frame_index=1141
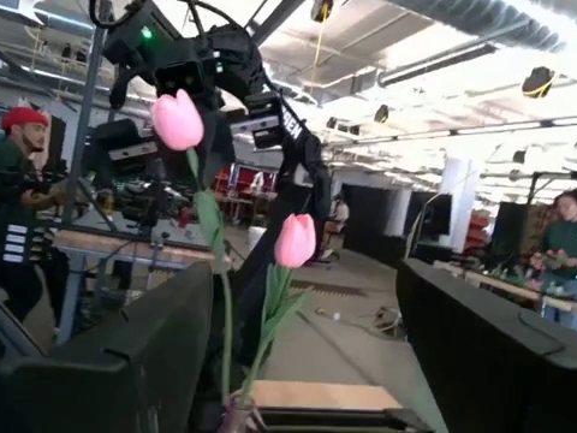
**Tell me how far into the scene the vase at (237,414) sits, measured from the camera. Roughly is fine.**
2 feet.

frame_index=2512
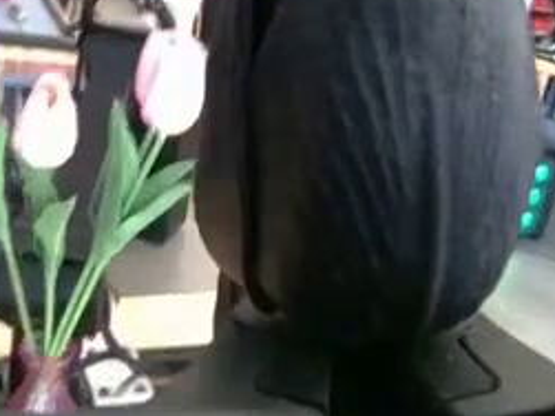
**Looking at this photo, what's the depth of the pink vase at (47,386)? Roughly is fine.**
2 feet.

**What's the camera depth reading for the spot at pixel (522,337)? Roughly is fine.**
9 feet.

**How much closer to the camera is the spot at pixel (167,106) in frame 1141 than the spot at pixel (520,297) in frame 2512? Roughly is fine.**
9 feet.

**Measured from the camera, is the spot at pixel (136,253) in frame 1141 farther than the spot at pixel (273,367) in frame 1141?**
No.

